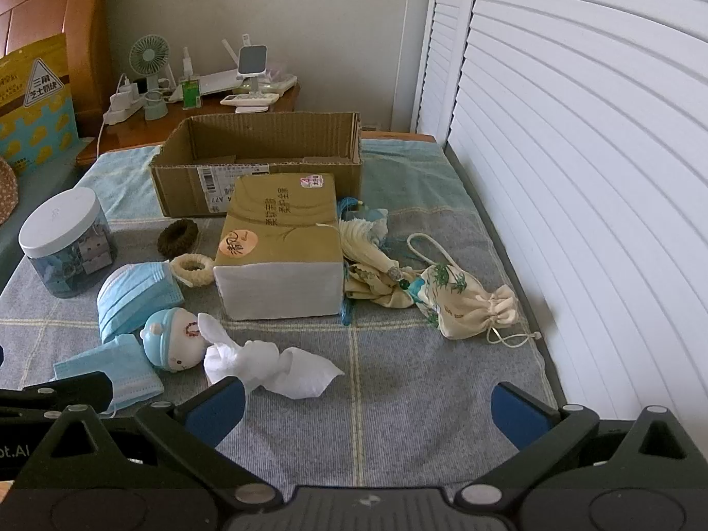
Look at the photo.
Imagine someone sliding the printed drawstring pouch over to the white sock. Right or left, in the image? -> left
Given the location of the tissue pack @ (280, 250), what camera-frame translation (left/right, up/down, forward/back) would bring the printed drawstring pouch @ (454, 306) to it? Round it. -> left: 13cm, up: 4cm, back: 2cm
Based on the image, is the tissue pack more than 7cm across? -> yes
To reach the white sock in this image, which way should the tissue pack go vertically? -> down
